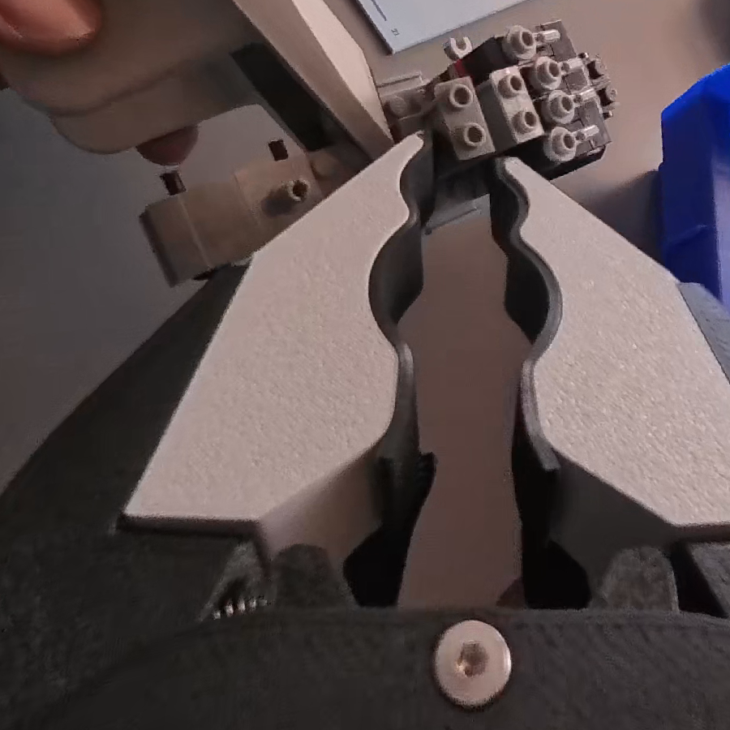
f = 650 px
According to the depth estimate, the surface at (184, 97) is 16.5 centimetres from the camera.
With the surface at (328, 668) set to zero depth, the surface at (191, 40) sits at 7.6 centimetres.
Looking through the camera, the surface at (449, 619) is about 5.9 centimetres away.
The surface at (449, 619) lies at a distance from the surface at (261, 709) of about 1.5 centimetres.
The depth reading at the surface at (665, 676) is 5.4 centimetres.
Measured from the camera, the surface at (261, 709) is 5.7 centimetres away.
